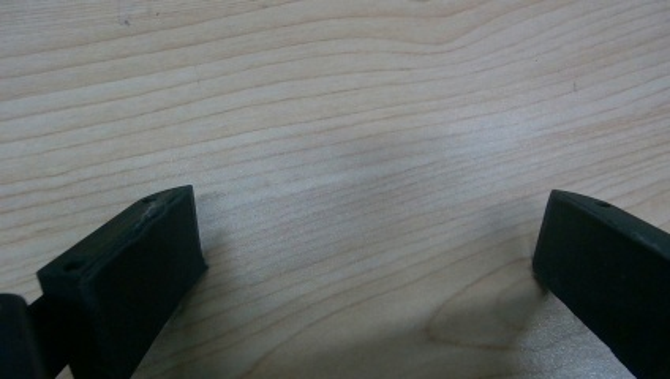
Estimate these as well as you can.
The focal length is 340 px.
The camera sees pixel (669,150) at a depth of 0.112 metres.
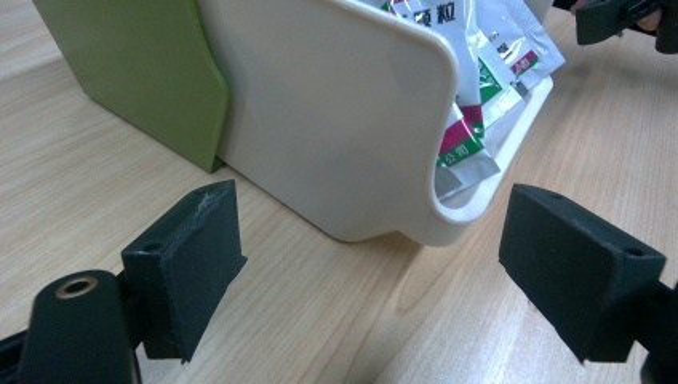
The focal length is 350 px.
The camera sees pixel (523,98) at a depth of 0.177 metres.
